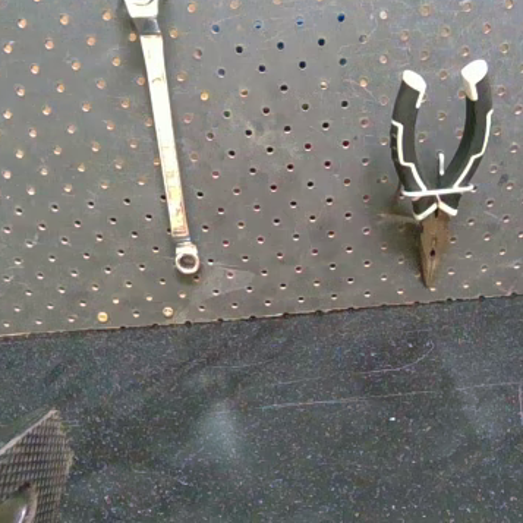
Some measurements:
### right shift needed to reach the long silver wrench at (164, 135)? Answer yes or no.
No

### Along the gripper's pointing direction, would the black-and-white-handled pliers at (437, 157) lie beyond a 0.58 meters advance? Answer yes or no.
No

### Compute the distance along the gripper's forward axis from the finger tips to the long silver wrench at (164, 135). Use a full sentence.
Only counting the approach direction, the long silver wrench at (164, 135) is forward of the fingertip plane by 24.1 centimeters.

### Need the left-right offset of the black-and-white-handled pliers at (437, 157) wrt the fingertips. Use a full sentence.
To be in line with the black-and-white-handled pliers at (437, 157), the fingertips should slide 8.9 centimeters to the right.

